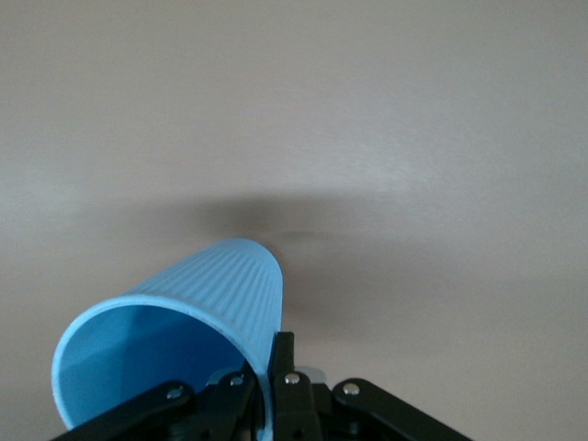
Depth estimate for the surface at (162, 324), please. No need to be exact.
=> 18 cm
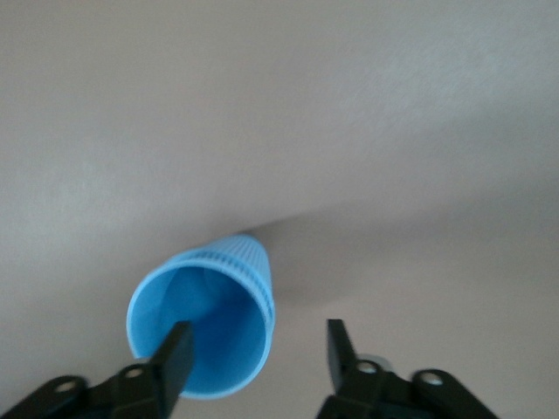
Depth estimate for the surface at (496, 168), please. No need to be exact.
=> 29 cm
